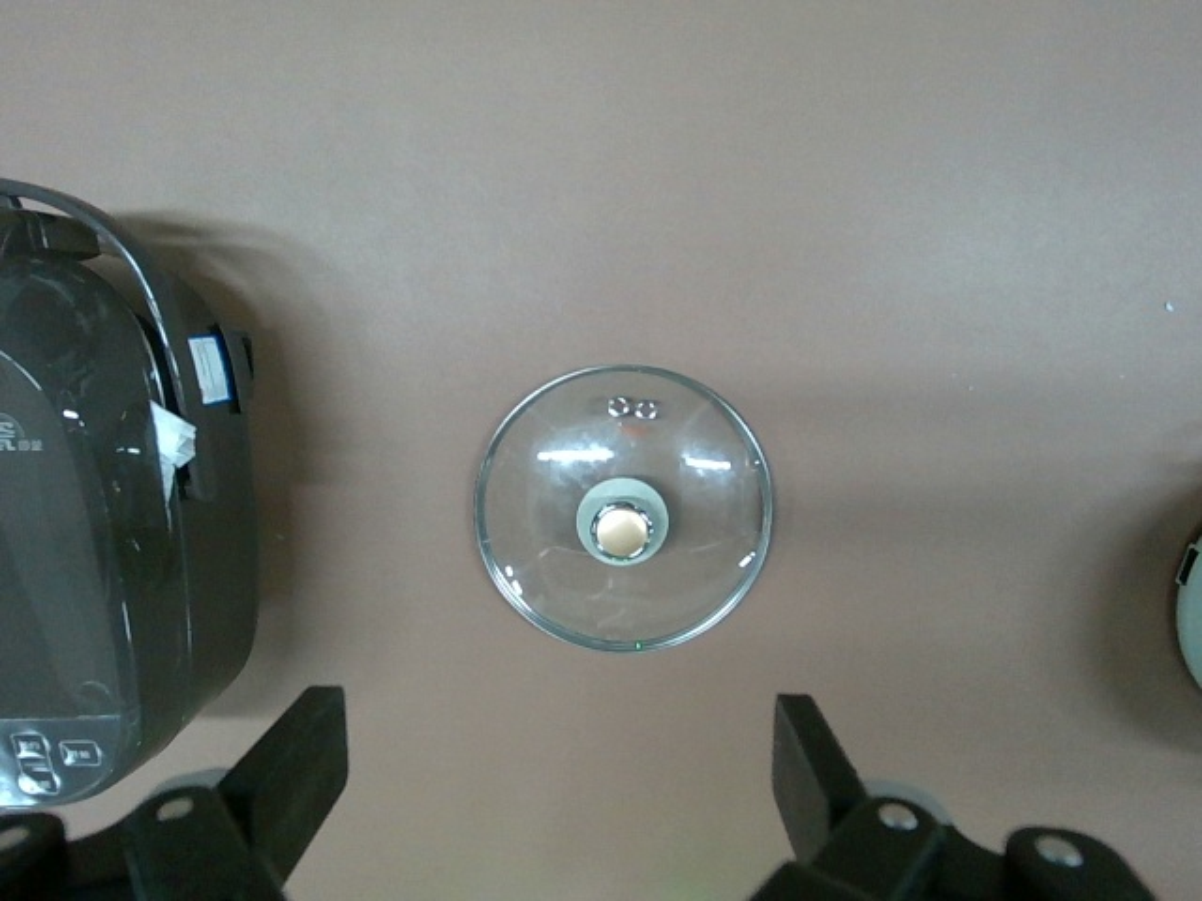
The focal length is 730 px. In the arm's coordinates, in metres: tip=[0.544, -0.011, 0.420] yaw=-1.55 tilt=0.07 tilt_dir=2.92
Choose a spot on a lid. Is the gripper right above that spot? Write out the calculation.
Lid: at (624, 488)
Going straight down, the gripper lands at: (603, 453)
Offset right in the image: about 0.017 m
Offset up in the image: about -0.023 m
Image right, in the arm's axes = (cos(yaw), sin(yaw)) = (cos(-1.55), sin(-1.55)) = (0.021, -1.000)
Image up, in the arm's axes = (-sin(yaw), cos(yaw)) = (1.000, 0.021)
Move = offset right * image right + offset up * image up = 0.017 * (0.021, -1.000) + (-0.023) * (1.000, 0.021) = (-0.023, -0.017) m
Target = tip + move = (0.544, -0.011) + (-0.023, -0.017) = (0.521, -0.028) m
Length of the move = sqrt((-0.023)^2 + (-0.017)^2) = 0.029 m
Lined up (within 0.02 m)? 0.029 >= 0.02, so no
